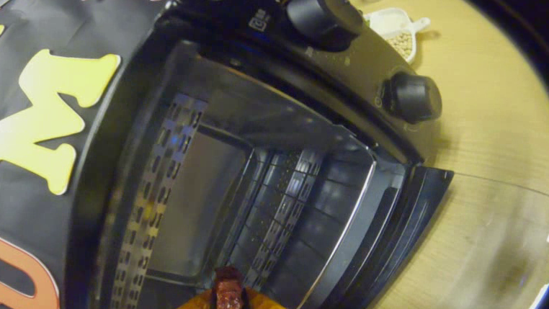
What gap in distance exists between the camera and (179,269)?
28.2 cm

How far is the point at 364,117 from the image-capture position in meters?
0.116

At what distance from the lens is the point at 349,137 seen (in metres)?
0.142

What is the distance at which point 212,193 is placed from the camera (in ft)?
1.030

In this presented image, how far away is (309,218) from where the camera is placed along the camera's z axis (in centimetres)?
19.2

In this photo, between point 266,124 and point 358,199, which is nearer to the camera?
point 358,199

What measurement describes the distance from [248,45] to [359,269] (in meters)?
0.154

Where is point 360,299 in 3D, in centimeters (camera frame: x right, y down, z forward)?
(6.4, 10.3, 11.7)

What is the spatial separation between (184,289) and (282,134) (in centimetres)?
27.8

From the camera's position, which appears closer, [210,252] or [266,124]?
[266,124]

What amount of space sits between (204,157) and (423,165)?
261 mm

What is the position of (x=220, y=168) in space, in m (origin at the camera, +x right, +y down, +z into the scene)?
(-0.074, 0.022, 0.316)

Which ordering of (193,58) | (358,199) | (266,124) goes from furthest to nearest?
(266,124)
(358,199)
(193,58)

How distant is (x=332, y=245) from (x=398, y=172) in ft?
0.252

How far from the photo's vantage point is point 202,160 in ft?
1.002

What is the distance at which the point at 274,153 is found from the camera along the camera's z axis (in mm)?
274

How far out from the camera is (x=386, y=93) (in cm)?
11.1
